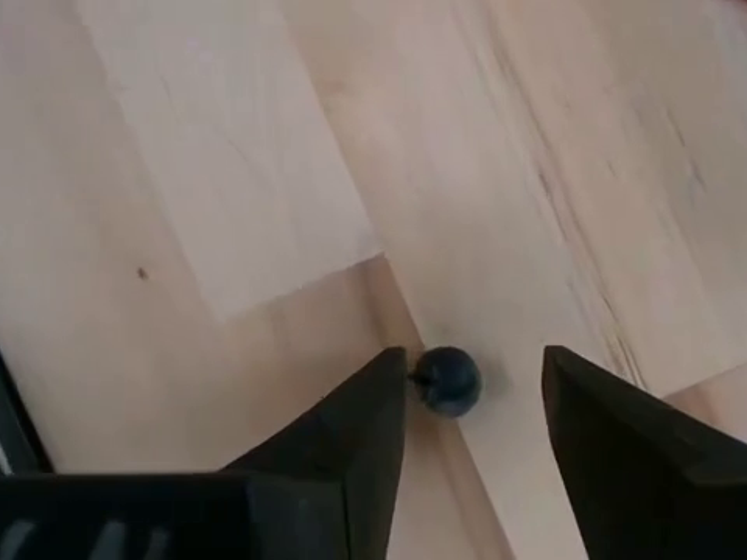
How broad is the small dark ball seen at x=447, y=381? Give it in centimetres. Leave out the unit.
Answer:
1.4
